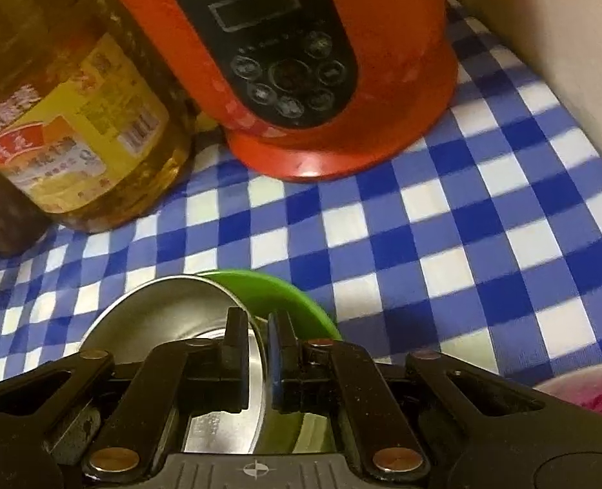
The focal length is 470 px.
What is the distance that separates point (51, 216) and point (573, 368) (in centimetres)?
41.9

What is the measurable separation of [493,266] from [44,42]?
32.6 cm

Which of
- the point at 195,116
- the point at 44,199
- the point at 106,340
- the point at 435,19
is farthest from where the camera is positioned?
the point at 195,116

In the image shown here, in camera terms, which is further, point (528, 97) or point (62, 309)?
point (62, 309)

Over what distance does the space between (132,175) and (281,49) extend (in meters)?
0.187

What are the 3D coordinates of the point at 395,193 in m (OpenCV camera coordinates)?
(0.064, -0.034, 0.320)

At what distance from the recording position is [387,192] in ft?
1.060

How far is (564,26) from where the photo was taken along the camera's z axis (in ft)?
0.868

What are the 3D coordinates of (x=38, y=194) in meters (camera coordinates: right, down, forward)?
(-0.221, -0.040, 0.363)

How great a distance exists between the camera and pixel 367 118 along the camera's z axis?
310 mm

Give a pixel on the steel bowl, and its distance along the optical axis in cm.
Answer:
[160,314], 20.0 cm

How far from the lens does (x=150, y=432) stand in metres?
0.064

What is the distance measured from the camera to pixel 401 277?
285 mm

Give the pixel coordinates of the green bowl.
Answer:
(289, 301)

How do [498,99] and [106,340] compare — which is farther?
[498,99]

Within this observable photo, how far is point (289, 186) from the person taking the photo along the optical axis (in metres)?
0.360

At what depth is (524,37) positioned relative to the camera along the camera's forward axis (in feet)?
1.094

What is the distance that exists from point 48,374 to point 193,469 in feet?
0.138

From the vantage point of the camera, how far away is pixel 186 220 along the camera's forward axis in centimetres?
38.1
